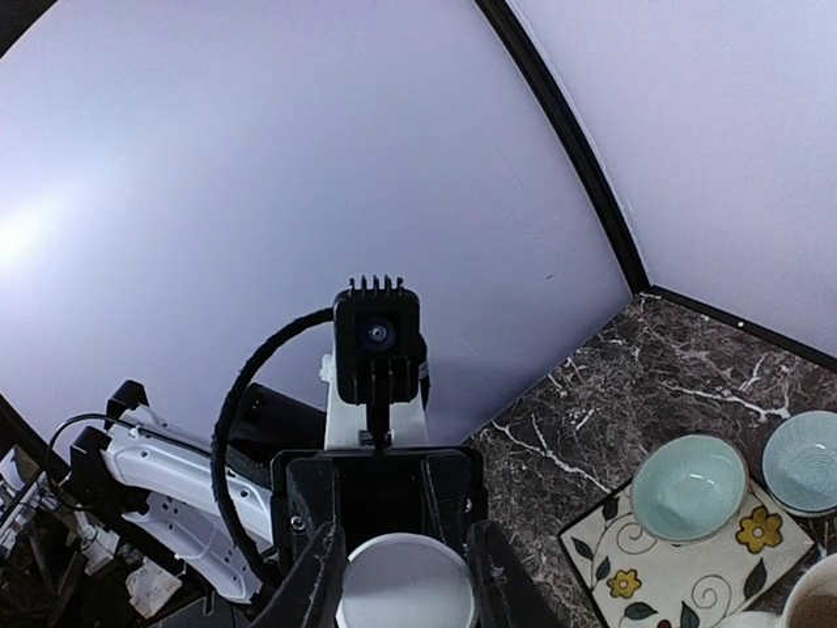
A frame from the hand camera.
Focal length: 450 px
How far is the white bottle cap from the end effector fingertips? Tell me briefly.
The white bottle cap sits 1.5 centimeters from the gripper's fingertips.
